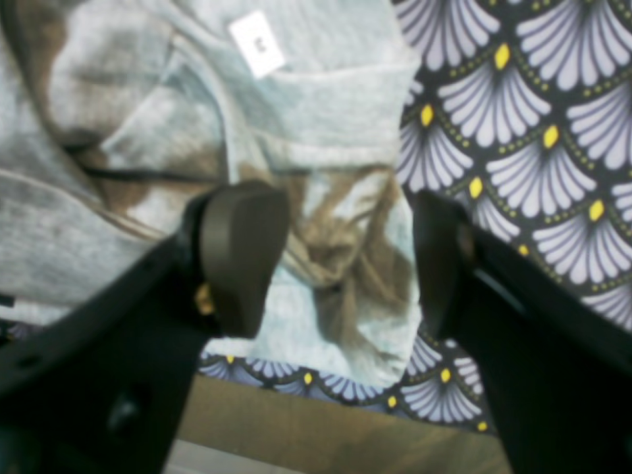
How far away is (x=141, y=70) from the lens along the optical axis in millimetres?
128

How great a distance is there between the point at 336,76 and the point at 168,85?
0.188 ft

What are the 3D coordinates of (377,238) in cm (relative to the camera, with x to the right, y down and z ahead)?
(2.4, 0.1, 13.6)

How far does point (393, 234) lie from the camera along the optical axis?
0.442 ft

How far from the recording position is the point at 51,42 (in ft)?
0.43

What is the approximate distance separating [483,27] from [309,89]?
0.193ft

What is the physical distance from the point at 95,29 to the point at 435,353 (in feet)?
0.57

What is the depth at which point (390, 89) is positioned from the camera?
0.12 metres

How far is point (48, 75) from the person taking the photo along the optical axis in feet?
0.43

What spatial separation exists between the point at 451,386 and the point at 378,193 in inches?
3.53

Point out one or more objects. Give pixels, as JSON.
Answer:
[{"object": "T-shirt", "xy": [324, 138]}, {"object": "tablecloth", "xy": [607, 131]}, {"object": "small white label", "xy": [256, 43]}]

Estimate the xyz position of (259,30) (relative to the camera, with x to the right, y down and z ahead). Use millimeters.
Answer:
(-18, -68, 119)

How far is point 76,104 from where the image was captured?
131 millimetres

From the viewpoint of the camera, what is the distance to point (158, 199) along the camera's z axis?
0.13 m

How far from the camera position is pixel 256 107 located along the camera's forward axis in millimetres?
126
